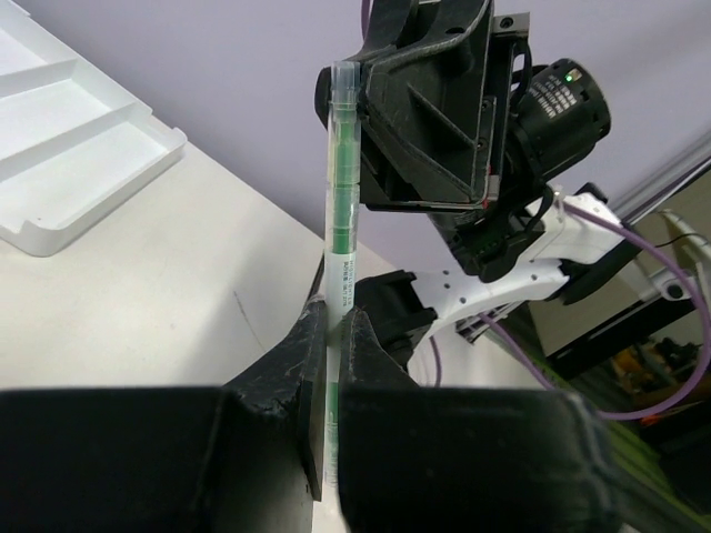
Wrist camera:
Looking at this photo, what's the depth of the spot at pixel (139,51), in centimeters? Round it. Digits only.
60
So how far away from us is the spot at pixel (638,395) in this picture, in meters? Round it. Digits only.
3.83
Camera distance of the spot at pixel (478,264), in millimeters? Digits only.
324
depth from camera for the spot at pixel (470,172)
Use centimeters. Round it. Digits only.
17
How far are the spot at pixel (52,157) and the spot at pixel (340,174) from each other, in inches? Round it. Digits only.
18
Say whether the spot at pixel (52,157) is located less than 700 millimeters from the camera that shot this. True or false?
True
